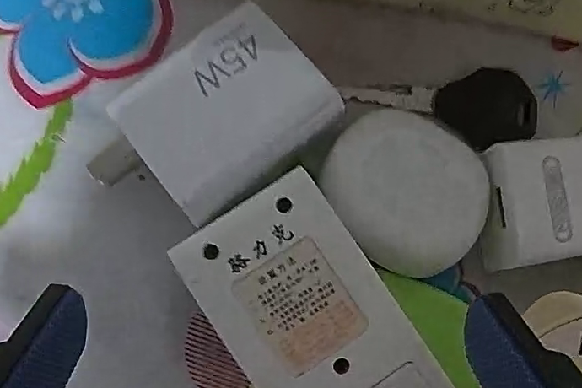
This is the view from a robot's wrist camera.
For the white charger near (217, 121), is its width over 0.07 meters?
No

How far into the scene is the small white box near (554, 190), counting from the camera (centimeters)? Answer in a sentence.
The camera is separated from the small white box near (554, 190) by 14.2 centimeters.

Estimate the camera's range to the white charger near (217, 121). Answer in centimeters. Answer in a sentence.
In this image, the depth of the white charger near (217, 121) is roughly 14.3 centimeters.

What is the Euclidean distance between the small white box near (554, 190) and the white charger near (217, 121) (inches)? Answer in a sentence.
Going straight from the small white box near (554, 190) to the white charger near (217, 121) covers 4.1 inches.

